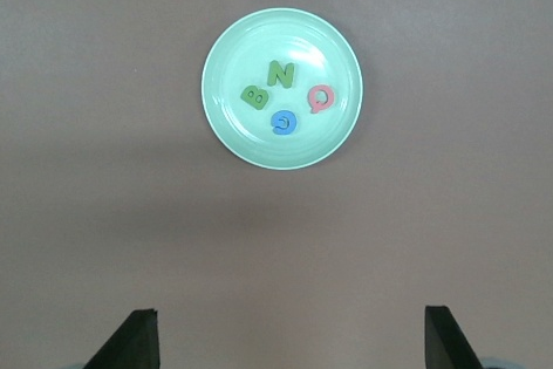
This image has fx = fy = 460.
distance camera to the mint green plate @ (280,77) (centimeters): 58
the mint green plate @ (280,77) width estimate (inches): 8
